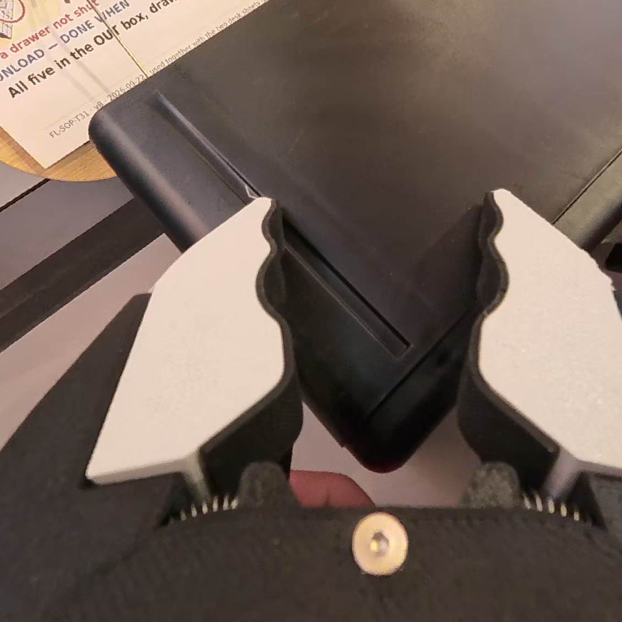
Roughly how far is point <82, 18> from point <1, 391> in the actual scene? It's about 28.9cm.
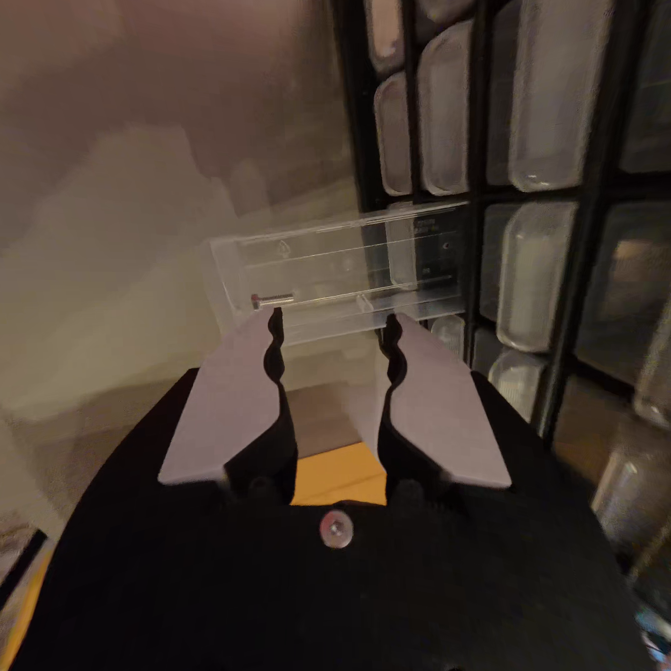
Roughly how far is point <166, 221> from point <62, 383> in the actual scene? It's about 14.2cm.
